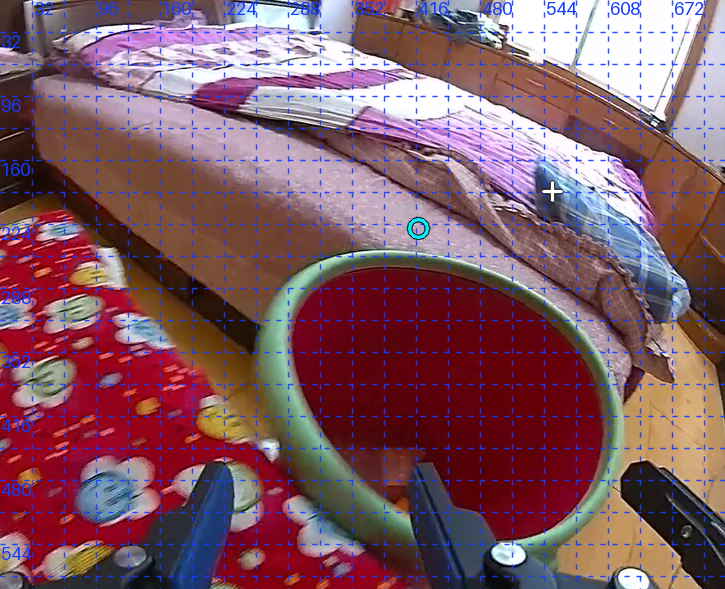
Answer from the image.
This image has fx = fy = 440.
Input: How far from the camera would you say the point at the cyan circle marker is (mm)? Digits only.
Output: 687
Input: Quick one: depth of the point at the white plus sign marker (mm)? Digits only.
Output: 644
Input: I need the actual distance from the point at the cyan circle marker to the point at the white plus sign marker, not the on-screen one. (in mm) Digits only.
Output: 230
